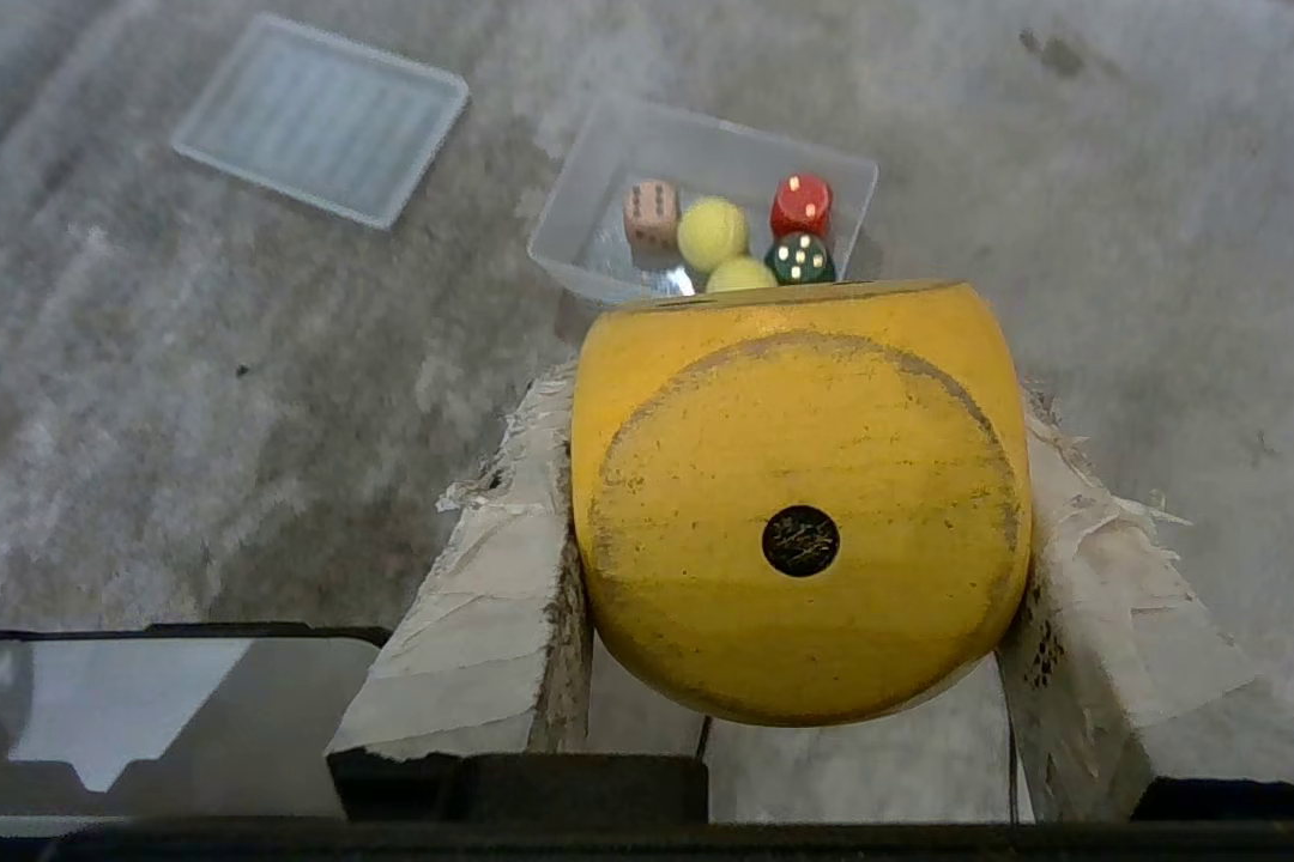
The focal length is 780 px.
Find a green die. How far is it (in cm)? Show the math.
Location: (799, 261)
Edge pixels: (764, 260), (830, 256)
Size in the image = sqrt((830 - 764)**2 + (260 - 256)**2) = 66 px
Actual size ~ 5.6 cm
Distance = focal length * actual size / size in the image = 780 * 5.6 / 66 = 66.2 cm
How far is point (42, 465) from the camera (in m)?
0.719
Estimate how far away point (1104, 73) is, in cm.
75.3
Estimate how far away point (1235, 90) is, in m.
0.739
